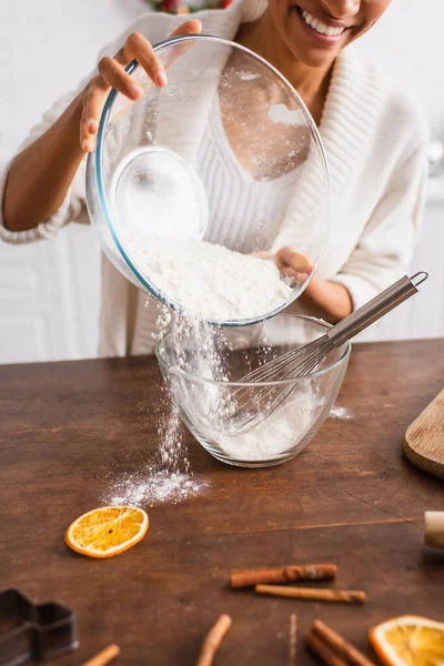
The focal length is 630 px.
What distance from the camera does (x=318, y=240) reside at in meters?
0.92

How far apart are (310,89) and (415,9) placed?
1.40 metres

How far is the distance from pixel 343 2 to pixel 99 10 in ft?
4.97

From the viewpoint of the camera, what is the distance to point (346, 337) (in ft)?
2.66

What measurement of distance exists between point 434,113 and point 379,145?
138cm

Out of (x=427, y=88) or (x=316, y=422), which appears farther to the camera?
(x=427, y=88)

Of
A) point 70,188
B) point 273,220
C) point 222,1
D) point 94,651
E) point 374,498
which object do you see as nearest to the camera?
point 94,651

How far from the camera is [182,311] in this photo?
0.79 m

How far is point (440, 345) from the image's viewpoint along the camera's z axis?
1.17 meters

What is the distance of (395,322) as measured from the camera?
2.29m

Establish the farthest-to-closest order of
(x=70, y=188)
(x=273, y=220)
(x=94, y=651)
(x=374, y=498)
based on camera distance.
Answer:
1. (x=70, y=188)
2. (x=273, y=220)
3. (x=374, y=498)
4. (x=94, y=651)

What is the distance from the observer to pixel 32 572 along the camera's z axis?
63 centimetres

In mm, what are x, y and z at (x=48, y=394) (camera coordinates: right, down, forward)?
(-276, 98, 1006)

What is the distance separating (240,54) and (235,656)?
2.44ft

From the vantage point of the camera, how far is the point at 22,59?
2.18 metres

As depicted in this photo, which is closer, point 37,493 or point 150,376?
point 37,493

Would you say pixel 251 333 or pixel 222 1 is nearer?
pixel 251 333

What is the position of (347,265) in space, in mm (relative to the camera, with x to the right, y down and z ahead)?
(264, -141, 1326)

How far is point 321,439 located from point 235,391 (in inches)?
6.2

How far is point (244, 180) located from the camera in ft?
3.15

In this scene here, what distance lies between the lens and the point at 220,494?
0.75 metres

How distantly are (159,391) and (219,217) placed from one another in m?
0.29

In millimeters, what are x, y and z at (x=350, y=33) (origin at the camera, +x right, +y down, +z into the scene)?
(205, -479, 1015)
